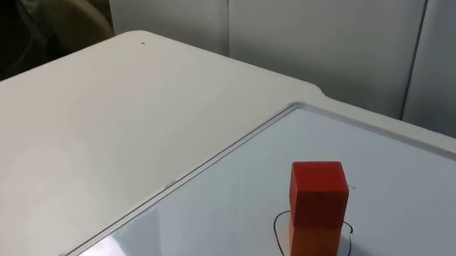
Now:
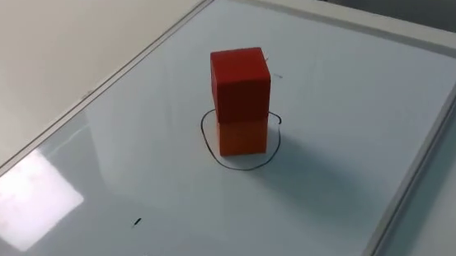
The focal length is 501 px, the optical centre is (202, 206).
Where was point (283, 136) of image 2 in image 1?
[353, 245]
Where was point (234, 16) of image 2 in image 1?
[313, 127]
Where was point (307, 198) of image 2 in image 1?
out of view
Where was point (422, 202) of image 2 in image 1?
out of view
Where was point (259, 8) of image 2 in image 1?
[337, 121]
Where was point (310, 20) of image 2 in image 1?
[386, 138]
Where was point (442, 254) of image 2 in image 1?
out of view
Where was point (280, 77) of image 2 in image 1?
[354, 188]
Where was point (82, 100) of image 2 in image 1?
[165, 188]
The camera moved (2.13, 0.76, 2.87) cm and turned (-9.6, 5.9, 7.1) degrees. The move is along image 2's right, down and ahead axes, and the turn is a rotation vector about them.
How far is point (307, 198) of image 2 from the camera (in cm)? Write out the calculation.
In image 1: out of view, so can't triangulate
Depth ≈ 49.2 cm
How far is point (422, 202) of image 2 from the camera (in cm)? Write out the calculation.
In image 1: out of view, so can't triangulate
Depth ≈ 48.6 cm
